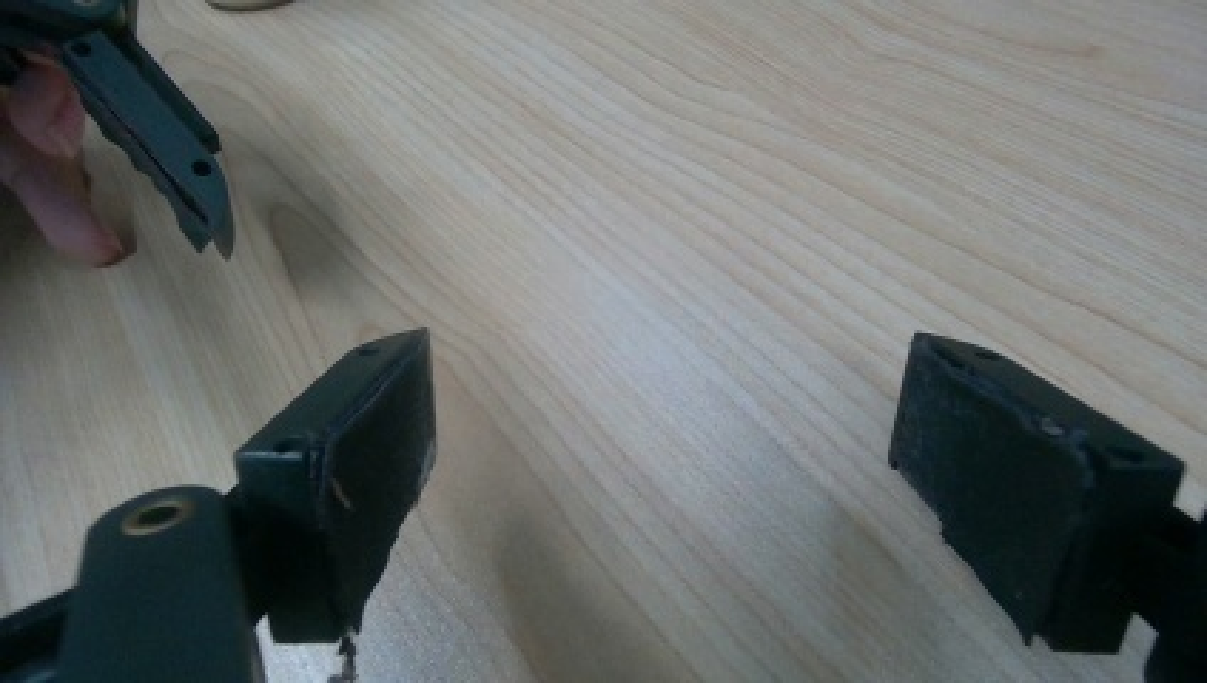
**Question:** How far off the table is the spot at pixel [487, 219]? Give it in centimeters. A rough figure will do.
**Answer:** Its height is 0 cm.

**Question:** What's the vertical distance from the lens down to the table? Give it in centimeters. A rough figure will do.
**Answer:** It's 11 cm up.

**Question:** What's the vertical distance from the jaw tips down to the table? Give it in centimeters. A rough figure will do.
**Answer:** I'd estimate 2 cm.

